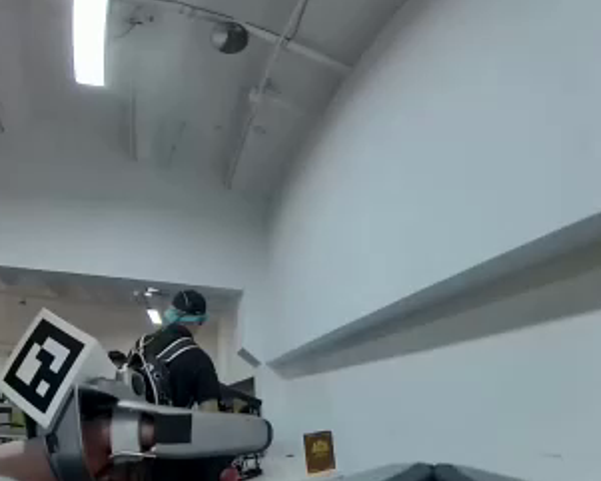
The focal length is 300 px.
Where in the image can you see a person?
(178, 364)

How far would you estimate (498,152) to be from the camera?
0.69m

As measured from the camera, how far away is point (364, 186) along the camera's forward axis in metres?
1.42

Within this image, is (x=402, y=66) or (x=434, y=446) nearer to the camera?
(x=434, y=446)

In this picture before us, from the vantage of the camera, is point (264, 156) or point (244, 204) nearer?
point (264, 156)

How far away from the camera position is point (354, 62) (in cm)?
208.8

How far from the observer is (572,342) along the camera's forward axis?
0.48 m

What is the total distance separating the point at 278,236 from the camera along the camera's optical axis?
293.1 centimetres

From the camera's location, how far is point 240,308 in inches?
123.84

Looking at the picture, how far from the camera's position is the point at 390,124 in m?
1.33

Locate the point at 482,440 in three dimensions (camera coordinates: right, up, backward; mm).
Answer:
(498, -591, -646)

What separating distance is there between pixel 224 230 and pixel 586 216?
327.6cm

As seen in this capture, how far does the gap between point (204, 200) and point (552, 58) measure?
3.37m

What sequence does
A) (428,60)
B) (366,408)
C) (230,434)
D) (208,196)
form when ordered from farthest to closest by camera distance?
(208,196) → (366,408) → (428,60) → (230,434)

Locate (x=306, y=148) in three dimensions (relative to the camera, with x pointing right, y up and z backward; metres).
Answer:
(0.027, 0.774, -2.694)

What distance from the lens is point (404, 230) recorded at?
1.02m

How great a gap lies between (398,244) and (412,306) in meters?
0.23

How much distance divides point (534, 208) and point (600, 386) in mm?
454
